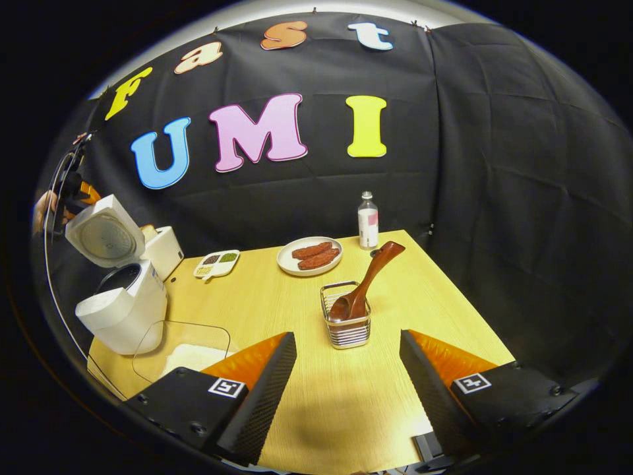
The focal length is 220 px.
Find a wooden spoon. Give the pixel, then the depth in cm. It may not be in the frame, in which case answer 'none'.
(369, 277), 30.5 cm
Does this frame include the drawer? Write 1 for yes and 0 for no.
0
Check whether the distance from the camera to the small condiment dish exceeds 30 cm. Write 1 for yes and 0 for no. It may not be in the frame, in which case answer 'none'.
1
Give a pixel on the bottle, and its distance along the optical axis in cm. It may not be in the frame, in which case answer 'none'.
(368, 229), 62.1 cm
